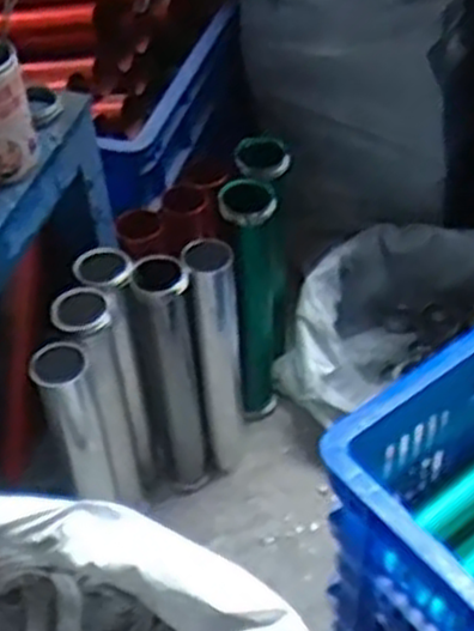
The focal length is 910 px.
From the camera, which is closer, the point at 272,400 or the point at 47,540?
the point at 47,540

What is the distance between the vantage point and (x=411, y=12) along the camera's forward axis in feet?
3.631

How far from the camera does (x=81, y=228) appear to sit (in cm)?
96.3

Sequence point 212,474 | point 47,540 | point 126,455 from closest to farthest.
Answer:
1. point 47,540
2. point 126,455
3. point 212,474

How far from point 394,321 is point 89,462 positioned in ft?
1.656

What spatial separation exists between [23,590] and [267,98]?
0.743m

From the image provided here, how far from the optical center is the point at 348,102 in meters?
1.173

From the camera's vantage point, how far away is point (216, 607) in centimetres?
56.0

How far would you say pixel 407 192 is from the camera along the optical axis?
1.228 meters

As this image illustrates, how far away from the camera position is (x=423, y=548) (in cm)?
65.0

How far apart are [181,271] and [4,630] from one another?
1.303 feet

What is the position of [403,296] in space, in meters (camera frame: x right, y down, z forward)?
(0.233, -0.027, 1.273)

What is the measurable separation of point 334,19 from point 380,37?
61 millimetres

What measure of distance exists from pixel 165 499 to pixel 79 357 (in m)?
0.364

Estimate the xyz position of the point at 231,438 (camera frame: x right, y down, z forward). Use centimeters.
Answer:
(-0.7, 15.1, 112.3)

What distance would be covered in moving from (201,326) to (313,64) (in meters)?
0.401

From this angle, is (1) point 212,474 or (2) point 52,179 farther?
(1) point 212,474

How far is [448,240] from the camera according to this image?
47.14 inches

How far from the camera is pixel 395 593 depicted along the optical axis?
731 millimetres

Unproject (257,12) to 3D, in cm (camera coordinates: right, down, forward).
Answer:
(2.7, -39.8, 118.9)

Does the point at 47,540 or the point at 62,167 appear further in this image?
the point at 62,167

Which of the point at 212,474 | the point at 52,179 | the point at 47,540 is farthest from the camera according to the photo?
the point at 212,474

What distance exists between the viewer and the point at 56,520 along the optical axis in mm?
591
